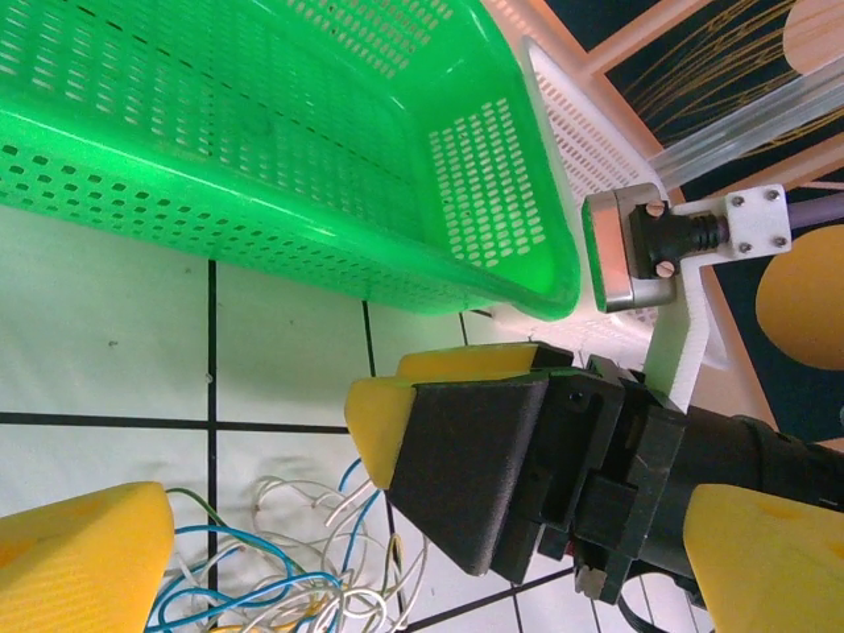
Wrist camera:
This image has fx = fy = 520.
Compute the distance along the gripper's forward axis from the finger tips to the green basket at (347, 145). Use centimetres.
Around 30.7 cm.
Left or right of the claw is the green basket?
Left.
